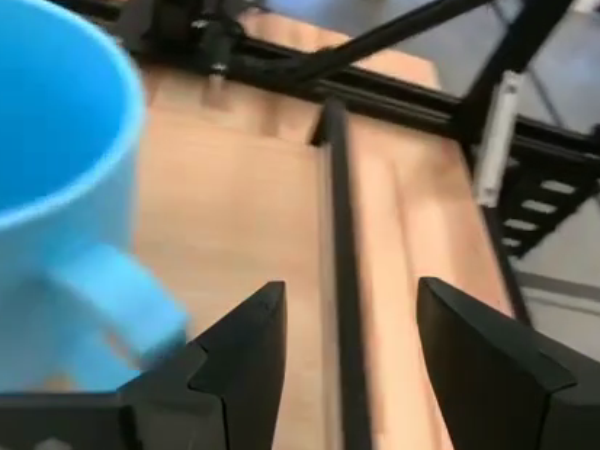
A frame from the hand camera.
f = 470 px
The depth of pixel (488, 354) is 7 cm.
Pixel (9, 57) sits 14 cm from the camera.
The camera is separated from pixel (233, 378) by 6 cm.
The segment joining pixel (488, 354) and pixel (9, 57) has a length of 15 cm.
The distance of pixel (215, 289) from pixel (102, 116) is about 9 cm.
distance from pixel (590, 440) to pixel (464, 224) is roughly 48 cm
